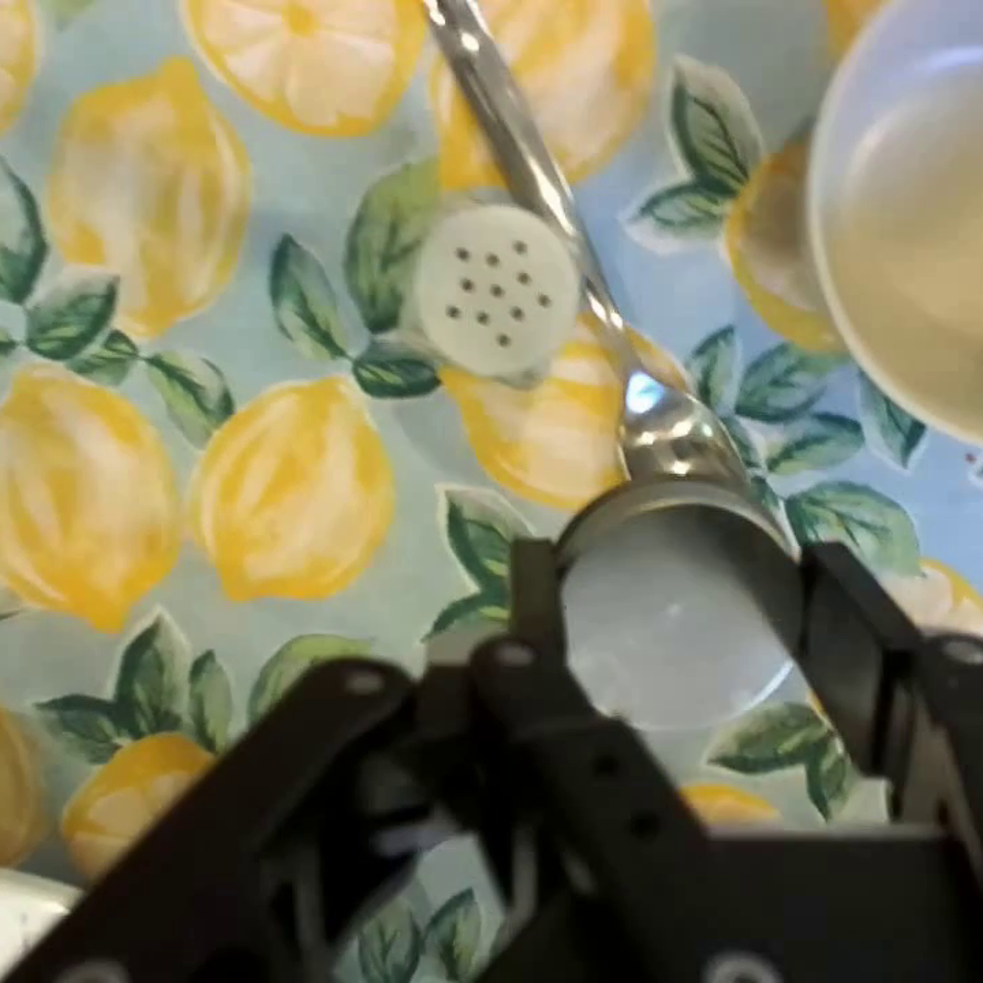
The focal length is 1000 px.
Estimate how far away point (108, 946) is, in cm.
8.1
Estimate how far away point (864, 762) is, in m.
0.14
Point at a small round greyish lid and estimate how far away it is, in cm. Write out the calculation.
Pixel: (496, 271)
Endpoints: (496, 205), (496, 374)
Span in the image = 374 − 205 = 169 px
Physical span ≈ 4.0 cm
Distance = focal length × physical span ÷ span in the image = 1000 × 4.0 ÷ 169 = 23.7 cm
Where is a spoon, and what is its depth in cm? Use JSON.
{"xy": [679, 445], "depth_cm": 33.1}
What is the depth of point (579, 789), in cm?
9.3
